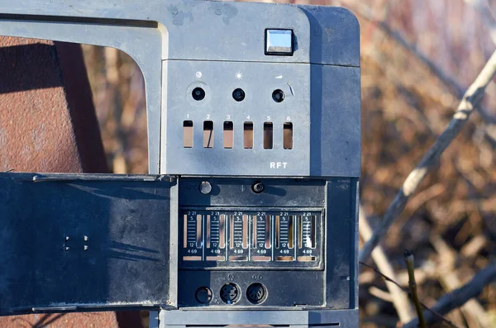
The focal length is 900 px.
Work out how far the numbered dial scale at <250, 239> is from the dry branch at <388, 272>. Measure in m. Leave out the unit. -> 0.373
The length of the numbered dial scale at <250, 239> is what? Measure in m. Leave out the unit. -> 0.099
